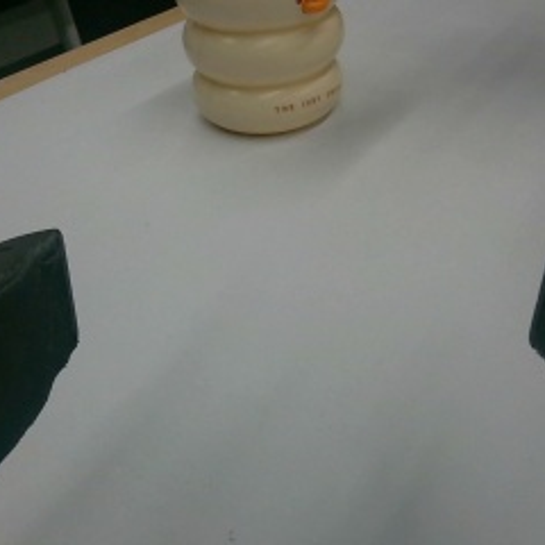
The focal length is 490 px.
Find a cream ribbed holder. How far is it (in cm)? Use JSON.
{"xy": [264, 66], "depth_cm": 28.7}
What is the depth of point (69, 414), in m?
0.185
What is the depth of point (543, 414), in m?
0.170
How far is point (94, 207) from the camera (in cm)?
28.2
